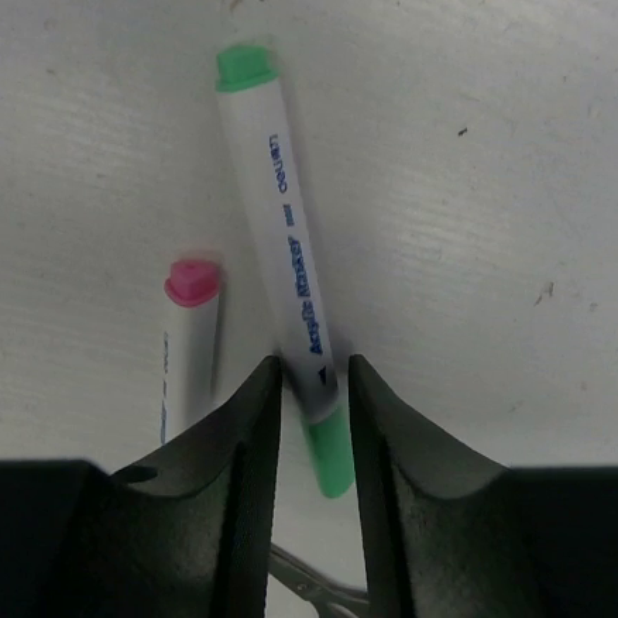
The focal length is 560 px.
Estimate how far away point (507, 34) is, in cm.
11.4
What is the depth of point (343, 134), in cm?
12.3
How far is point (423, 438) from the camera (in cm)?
9.0
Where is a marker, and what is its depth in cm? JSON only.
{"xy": [250, 102], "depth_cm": 11.6}
